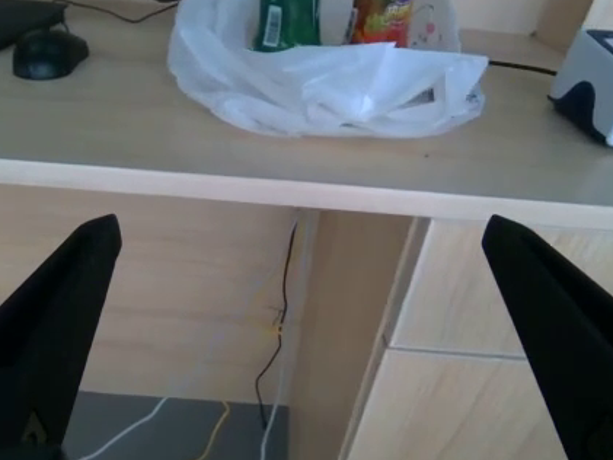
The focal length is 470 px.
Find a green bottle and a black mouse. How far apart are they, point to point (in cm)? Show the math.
Green bottle: pixel (289, 29), depth ≈ 44.1 cm
Black mouse: pixel (53, 51), depth ≈ 42.0 cm
Gap in the image plane ≈ 21.4 cm
Depth gap = 44.1 - 42.0 = 2.1 cm
Total distance = sqrt(gap in the image plane^2 + depth gap^2) = sqrt(21.4^2 + 2.1^2) = 21.5 cm
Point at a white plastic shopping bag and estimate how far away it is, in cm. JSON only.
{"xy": [373, 89], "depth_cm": 28.0}
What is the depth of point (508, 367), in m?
0.412
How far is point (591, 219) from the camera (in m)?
0.312
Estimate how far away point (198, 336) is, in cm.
104.7
